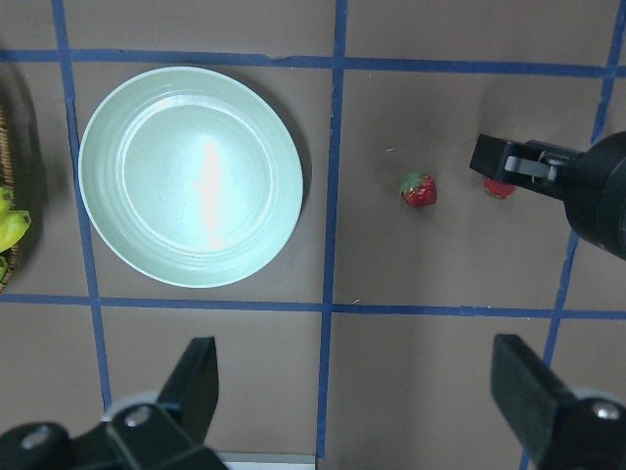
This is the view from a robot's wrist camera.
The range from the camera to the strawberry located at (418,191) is 40.9cm.
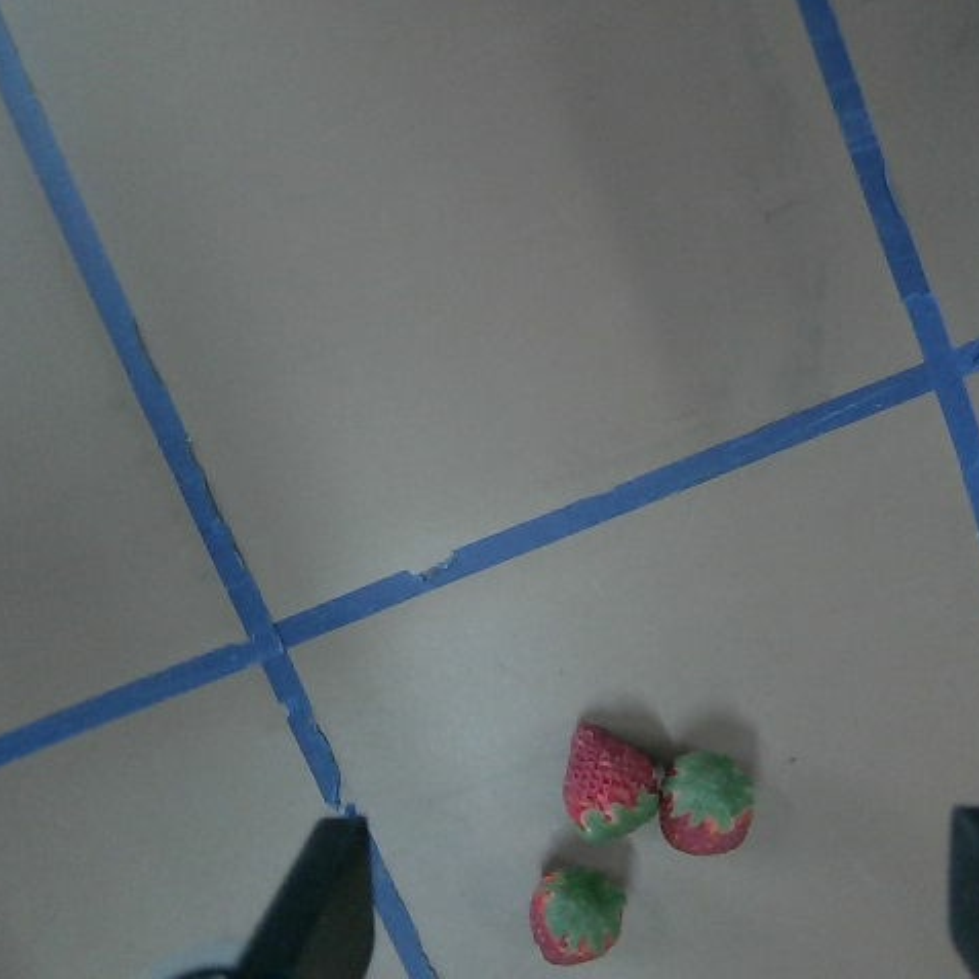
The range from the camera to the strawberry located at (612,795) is 30.3cm.
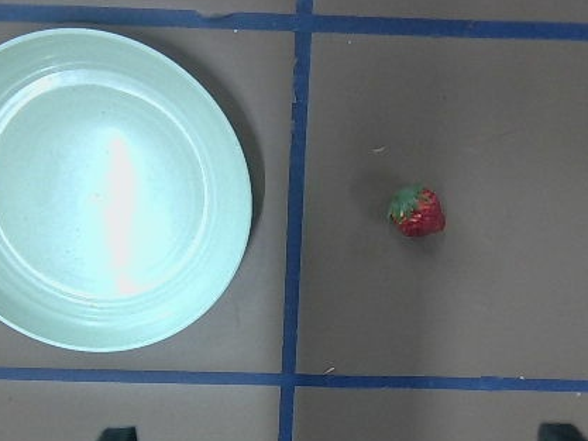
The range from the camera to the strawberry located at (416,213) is 40.6cm.
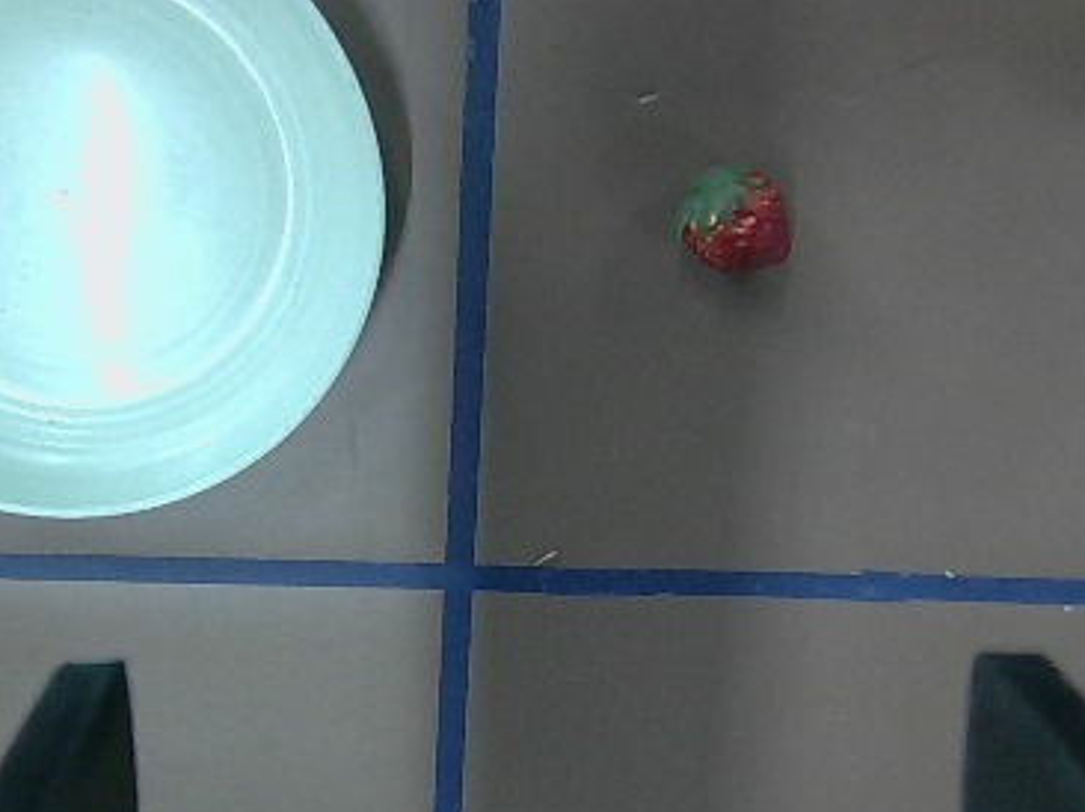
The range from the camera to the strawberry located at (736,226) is 40.9cm.
